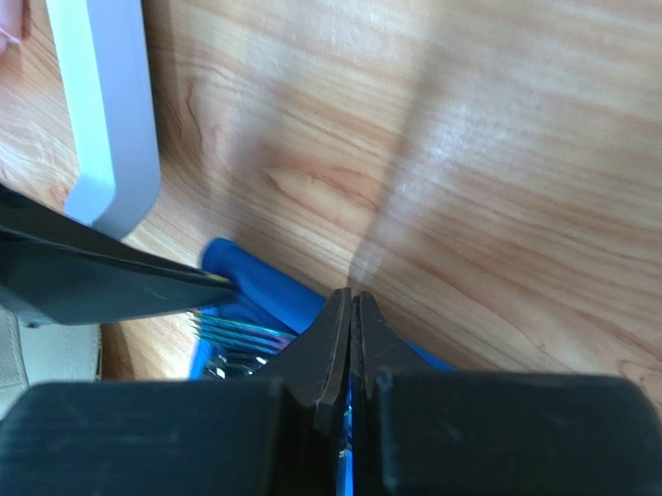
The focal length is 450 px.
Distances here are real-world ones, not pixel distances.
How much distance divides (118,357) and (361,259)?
0.221 meters

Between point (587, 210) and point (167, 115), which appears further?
point (167, 115)

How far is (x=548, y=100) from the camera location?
0.102m

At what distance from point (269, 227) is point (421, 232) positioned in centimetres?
6.4

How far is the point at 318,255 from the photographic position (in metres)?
0.162

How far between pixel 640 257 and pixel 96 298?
6.53 inches

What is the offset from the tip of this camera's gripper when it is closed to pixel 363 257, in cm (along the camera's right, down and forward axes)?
(0.5, -1.3, 0.1)

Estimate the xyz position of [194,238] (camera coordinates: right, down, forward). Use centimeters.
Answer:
(-6.1, -0.5, 20.2)

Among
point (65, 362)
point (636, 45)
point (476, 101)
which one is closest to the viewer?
point (636, 45)

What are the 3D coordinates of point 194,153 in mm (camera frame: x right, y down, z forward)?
(-55, -38, 181)

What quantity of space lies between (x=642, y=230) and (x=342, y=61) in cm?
9.0

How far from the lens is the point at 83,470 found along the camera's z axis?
3.1 centimetres

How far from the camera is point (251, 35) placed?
144 mm

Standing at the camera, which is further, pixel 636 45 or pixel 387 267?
pixel 387 267

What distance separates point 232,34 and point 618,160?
0.122 metres

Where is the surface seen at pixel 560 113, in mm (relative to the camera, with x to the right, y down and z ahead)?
(54, -32, 101)

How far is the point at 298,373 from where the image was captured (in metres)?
0.080

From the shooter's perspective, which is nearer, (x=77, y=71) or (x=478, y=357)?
(x=478, y=357)

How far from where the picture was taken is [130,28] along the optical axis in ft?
0.515

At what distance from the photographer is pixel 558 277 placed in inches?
4.52

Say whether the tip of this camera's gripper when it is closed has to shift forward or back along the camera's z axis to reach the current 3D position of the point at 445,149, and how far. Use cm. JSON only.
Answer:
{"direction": "back", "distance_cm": 2.9}

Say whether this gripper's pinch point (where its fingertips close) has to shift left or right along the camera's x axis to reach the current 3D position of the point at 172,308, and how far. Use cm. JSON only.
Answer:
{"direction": "left", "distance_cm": 6.6}

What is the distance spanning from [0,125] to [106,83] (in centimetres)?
17.1

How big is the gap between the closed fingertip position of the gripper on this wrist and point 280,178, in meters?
0.049

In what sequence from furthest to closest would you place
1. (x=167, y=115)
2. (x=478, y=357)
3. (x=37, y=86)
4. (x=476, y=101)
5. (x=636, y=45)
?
(x=37, y=86) > (x=167, y=115) > (x=478, y=357) > (x=476, y=101) > (x=636, y=45)

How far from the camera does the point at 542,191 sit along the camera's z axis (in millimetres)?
109

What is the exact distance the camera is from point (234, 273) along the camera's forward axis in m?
0.174
